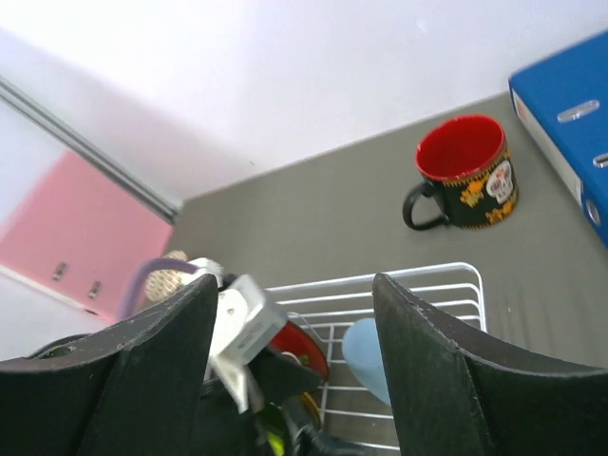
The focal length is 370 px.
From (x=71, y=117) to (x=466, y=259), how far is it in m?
0.861

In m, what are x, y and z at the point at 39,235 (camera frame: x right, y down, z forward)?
(-0.525, 0.007, 0.731)

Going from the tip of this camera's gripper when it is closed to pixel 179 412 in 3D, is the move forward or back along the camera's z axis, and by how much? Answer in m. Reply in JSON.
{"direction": "back", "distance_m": 0.048}

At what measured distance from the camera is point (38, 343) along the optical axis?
75.1 cm

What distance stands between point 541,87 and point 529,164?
0.325 ft

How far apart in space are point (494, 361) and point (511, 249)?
449mm

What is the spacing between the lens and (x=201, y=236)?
2.852 ft

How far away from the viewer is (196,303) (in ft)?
0.382

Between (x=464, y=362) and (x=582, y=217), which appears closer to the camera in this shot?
(x=464, y=362)

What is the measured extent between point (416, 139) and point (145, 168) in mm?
662

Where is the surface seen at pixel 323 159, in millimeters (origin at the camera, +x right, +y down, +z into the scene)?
(40, -149, 771)

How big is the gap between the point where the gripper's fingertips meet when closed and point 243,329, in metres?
0.083

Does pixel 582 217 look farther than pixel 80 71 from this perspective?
No

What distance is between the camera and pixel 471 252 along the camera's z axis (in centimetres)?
48.3

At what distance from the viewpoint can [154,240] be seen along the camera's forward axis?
95.4cm

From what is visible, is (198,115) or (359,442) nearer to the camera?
(359,442)

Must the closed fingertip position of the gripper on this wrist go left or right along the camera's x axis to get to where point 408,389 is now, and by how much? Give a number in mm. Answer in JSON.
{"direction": "right", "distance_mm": 32}

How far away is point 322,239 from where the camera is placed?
0.646m

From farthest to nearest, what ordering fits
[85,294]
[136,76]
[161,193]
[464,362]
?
[161,193] → [85,294] → [136,76] → [464,362]

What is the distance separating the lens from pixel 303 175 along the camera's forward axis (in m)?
0.778

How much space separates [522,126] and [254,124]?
0.480 m

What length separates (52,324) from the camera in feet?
2.549

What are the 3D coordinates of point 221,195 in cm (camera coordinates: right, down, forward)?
(-20.3, -8.9, 91.9)

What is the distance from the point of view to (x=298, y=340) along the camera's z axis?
17.11 inches

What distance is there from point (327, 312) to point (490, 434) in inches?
19.66

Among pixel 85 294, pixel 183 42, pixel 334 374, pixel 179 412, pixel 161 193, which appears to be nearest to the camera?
pixel 179 412

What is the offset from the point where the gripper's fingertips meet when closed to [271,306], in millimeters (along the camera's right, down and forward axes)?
(-16, 25, 75)
